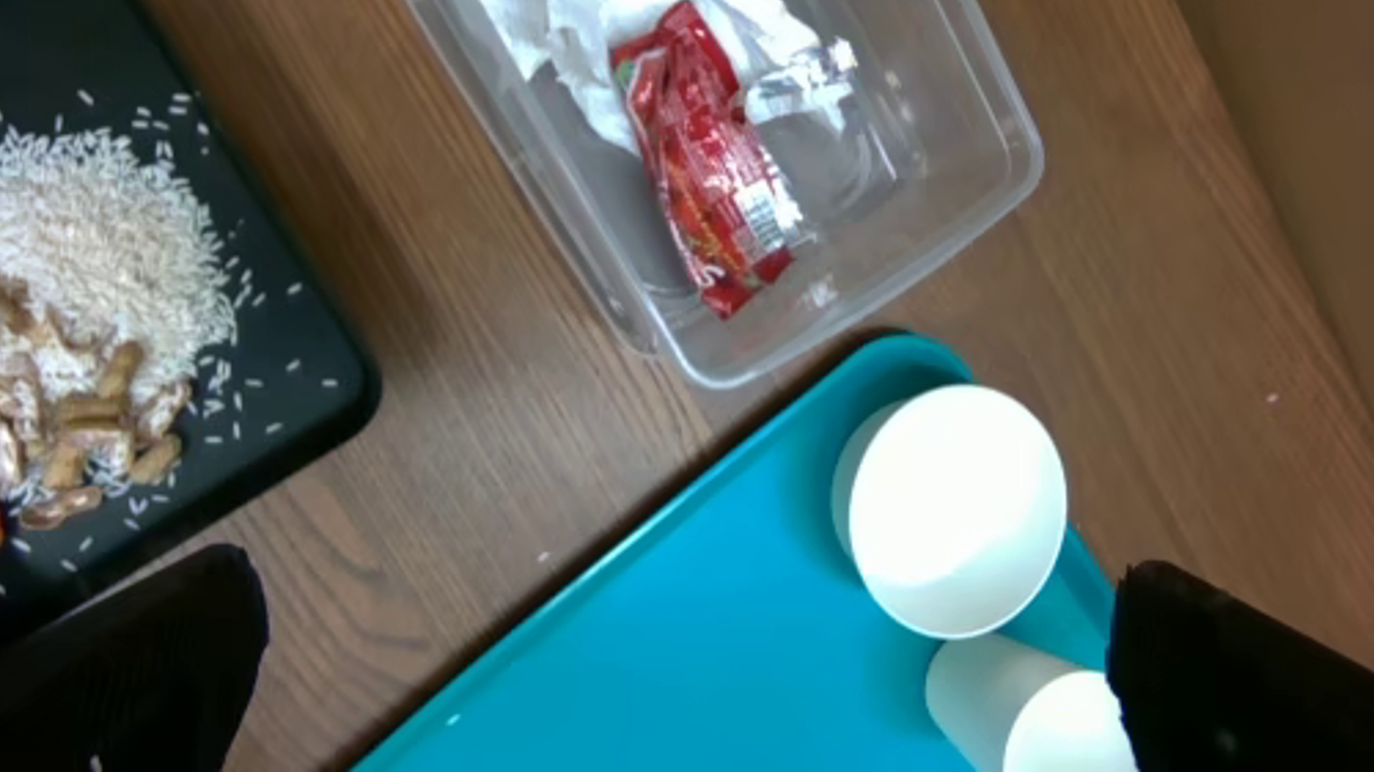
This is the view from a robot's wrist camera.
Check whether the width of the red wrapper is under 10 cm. Yep.
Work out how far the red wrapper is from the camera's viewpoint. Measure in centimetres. 40.4
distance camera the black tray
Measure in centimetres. 38.2
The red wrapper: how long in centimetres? 12.6
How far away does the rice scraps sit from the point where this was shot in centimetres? 35.4
